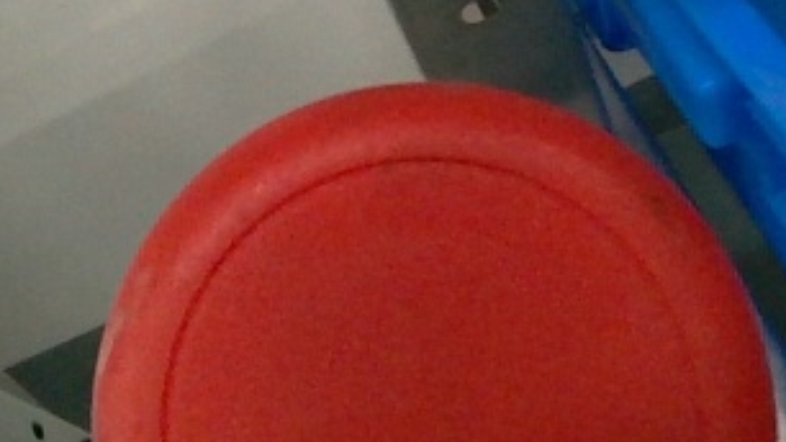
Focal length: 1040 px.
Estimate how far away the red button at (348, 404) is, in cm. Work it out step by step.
Real span ~ 4.2 cm
Edge pixels: (93, 404), (774, 404)
Span in pixels = 774 - 93 = 681 px
Distance from the camera = focal length * real span / span in pixels = 1040 * 4.2 / 681 = 6.4 cm
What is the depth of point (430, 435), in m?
0.063
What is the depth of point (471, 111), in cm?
6.3
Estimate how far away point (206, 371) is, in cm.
6.2
